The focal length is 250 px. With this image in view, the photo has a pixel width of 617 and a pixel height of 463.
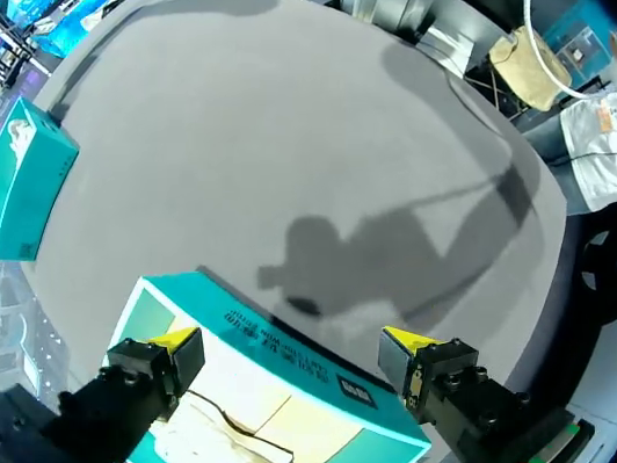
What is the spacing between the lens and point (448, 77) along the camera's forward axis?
386 millimetres

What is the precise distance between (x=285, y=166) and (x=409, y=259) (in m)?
0.227

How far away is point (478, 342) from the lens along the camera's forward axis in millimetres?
331

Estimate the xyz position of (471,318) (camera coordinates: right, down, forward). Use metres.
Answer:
(0.282, 0.145, 0.335)

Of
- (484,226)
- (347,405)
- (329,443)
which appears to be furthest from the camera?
(484,226)

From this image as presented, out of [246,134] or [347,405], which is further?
[246,134]

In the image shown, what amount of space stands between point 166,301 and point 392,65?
521 millimetres

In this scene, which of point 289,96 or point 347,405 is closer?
point 347,405

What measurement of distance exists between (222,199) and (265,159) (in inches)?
3.34

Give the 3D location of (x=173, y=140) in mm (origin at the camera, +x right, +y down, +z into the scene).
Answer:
(-223, -153, 344)

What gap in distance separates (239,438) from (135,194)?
1.403ft

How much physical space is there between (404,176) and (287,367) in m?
0.308

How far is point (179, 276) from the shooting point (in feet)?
0.834

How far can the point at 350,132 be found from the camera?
35.7 centimetres

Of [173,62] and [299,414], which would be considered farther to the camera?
[173,62]

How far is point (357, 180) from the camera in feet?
1.145

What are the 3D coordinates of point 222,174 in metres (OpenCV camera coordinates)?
(-0.127, -0.085, 0.341)

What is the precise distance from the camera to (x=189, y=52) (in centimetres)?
36.9

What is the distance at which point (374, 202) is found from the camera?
34.6 centimetres

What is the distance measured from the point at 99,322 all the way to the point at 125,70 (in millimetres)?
555

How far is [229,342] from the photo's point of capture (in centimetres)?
18.8

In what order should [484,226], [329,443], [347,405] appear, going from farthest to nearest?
[484,226], [329,443], [347,405]

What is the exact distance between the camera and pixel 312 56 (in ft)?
1.227
